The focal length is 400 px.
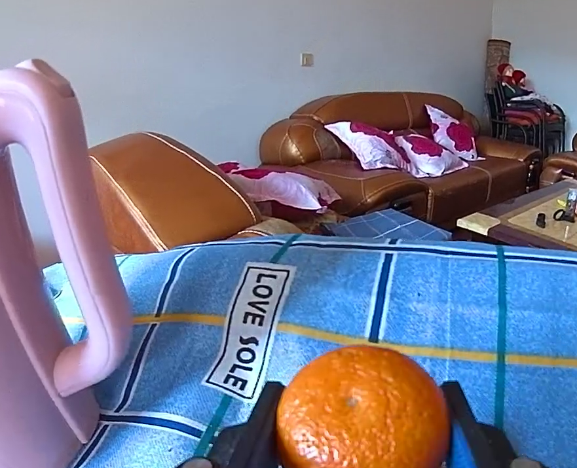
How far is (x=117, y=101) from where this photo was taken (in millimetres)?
1882

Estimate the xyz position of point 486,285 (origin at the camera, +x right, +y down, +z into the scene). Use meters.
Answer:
(0.128, 0.031, 0.237)

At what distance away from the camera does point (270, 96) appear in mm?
2413

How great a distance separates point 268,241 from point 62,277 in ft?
0.785

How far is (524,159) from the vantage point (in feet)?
8.961

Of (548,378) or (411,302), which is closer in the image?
(548,378)

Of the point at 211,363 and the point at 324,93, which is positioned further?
the point at 324,93

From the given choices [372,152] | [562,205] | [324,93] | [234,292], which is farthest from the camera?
[324,93]

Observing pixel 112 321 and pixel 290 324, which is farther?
pixel 290 324

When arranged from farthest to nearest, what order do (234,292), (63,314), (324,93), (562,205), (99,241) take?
1. (324,93)
2. (562,205)
3. (63,314)
4. (234,292)
5. (99,241)

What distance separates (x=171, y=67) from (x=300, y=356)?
2138 mm

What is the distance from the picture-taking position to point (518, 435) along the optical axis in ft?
0.558

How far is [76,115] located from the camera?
15.5cm

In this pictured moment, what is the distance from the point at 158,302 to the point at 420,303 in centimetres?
18.6

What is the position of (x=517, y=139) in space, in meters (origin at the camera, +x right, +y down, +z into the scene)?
(2.081, -0.958, 3.257)

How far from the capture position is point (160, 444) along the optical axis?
18.9 centimetres

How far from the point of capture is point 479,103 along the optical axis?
12.157 feet

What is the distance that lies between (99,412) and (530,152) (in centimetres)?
342.8

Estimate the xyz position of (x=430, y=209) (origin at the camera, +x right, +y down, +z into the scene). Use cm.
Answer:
(72.9, -14.0, 199.1)

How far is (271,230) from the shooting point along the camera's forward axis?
94.1 centimetres

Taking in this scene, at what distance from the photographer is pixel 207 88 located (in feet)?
7.111

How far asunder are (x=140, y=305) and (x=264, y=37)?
2.354 m

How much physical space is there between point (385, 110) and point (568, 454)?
271.8 centimetres
